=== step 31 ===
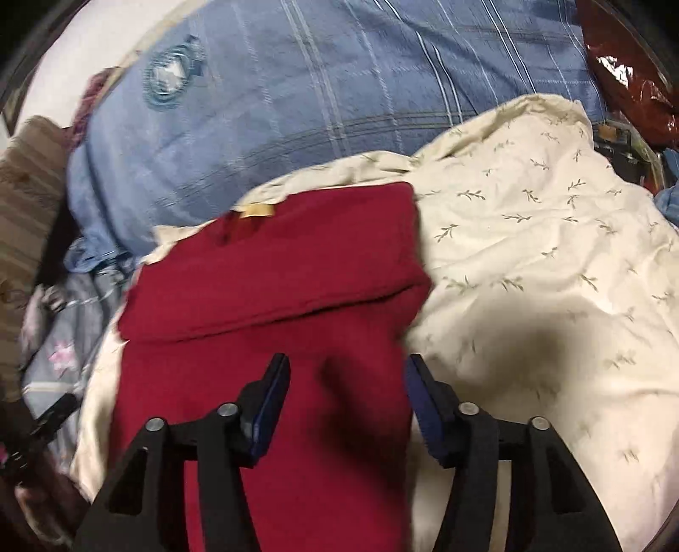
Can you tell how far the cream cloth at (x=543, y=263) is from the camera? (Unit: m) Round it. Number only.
0.14

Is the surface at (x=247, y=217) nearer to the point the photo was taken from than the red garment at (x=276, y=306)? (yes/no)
no

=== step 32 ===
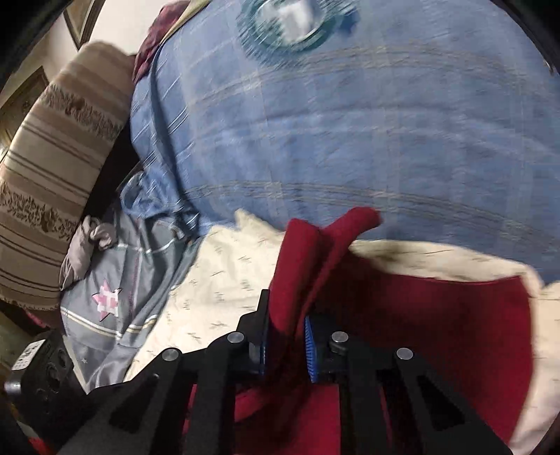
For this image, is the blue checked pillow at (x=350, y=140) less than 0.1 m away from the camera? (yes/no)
no

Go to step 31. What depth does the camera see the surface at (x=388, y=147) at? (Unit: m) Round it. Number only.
0.30

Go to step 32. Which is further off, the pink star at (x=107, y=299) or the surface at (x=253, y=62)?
pink star at (x=107, y=299)

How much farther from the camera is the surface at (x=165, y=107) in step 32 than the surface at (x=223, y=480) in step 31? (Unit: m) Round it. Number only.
0.30

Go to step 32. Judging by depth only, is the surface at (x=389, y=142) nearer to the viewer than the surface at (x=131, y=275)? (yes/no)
yes

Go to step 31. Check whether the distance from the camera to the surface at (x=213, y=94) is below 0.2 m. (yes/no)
no

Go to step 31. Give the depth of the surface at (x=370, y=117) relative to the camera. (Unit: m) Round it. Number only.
0.28

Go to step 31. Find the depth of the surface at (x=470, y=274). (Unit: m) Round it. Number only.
0.16

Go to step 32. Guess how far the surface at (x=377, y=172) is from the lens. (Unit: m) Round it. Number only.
0.21

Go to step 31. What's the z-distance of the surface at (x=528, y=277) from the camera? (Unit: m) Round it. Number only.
0.14

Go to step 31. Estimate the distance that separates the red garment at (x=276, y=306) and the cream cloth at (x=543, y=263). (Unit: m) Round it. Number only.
0.19

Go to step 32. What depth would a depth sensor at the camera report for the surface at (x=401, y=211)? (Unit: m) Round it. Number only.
0.21

